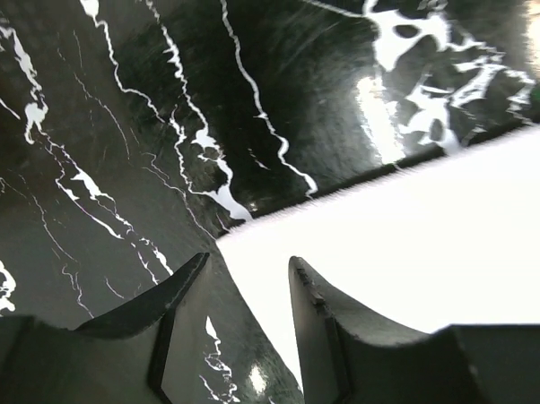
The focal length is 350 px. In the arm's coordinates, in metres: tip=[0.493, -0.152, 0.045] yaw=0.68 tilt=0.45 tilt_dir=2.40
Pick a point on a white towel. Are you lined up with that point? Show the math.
White towel: at (433, 242)
Going straight down, the gripper lands at: (255, 230)
Error right in the image ≈ 0.090 m
Error up in the image ≈ -0.002 m
Image right, in the arm's axes = (cos(yaw), sin(yaw)) = (cos(0.68), sin(0.68)) = (0.778, 0.629)
Image up, in the arm's axes = (-sin(yaw), cos(yaw)) = (-0.629, 0.778)
Move = error right · image right + error up · image up = 0.090 · (0.778, 0.629) + (-0.002) · (-0.629, 0.778) = (0.071, 0.055) m
Target = tip + move = (0.493, -0.152) + (0.071, 0.055) = (0.564, -0.097) m
Distance to move = √(0.071² + 0.055²) = 0.090 m
Lined up (within 0.02 m)? 0.090 ≥ 0.02, so no
